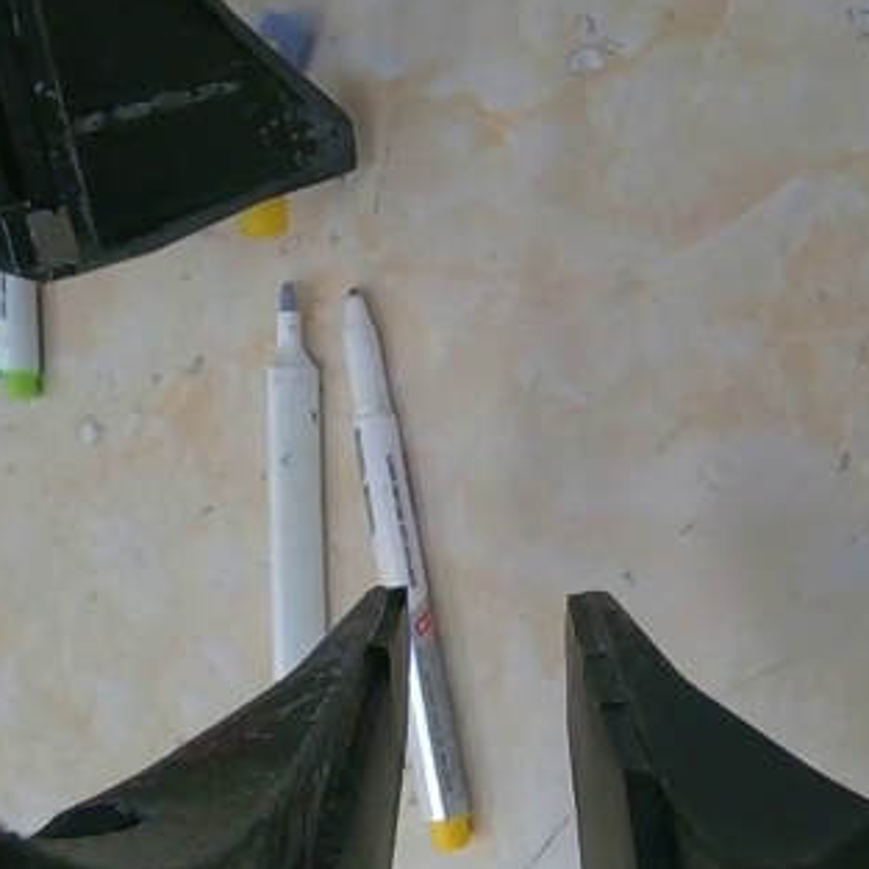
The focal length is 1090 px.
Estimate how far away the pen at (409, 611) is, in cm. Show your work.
Actual size ≈ 12.9 cm
Edge pixels: (350, 293), (454, 850)
Size in pixels = √((454 - 350)² + (850 - 293)²) = 567 px
Depth = focal length · actual size / size in pixels = 1090 · 12.9 / 567 = 24.8 cm
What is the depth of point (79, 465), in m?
0.306
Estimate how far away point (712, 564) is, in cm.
22.2
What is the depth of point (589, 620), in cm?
13.1
